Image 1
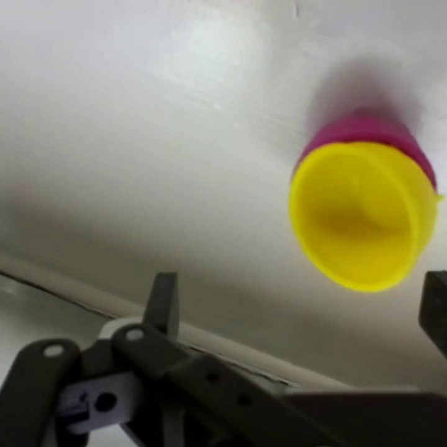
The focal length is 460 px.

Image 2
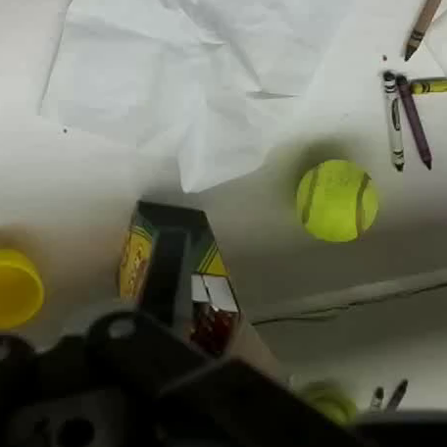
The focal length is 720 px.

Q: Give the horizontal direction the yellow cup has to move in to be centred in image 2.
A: right
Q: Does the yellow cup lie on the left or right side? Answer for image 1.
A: right
